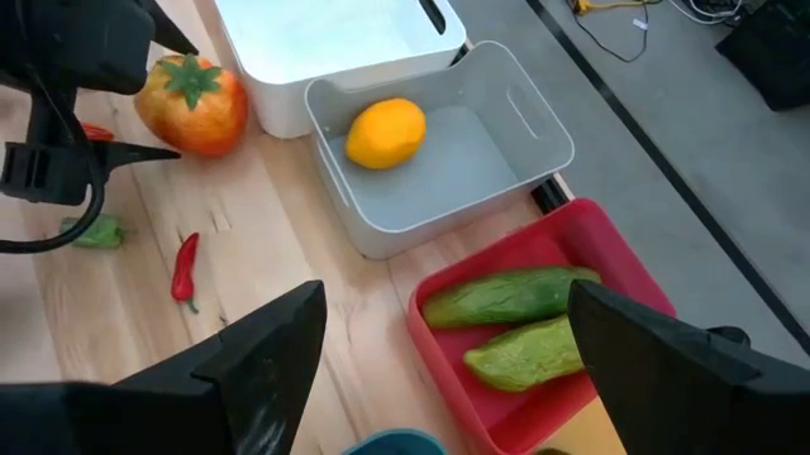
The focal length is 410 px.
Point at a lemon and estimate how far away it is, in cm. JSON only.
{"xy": [386, 132], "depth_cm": 34.4}
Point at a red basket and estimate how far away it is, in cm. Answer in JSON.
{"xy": [608, 254], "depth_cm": 34.5}
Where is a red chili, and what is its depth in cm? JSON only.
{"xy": [185, 268], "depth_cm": 30.4}
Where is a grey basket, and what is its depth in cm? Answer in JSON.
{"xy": [506, 152], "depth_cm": 41.2}
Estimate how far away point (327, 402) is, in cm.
29.7
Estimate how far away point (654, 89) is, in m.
1.904
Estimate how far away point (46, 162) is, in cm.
23.9
